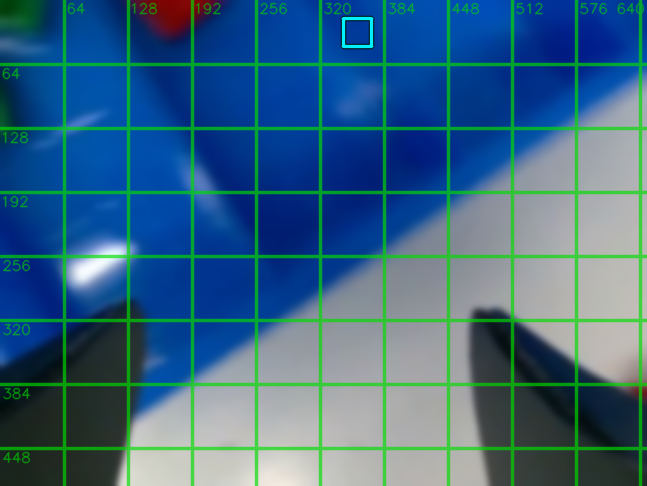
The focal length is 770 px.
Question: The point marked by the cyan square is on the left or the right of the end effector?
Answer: right

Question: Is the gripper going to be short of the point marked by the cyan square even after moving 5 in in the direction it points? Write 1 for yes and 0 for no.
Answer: 1

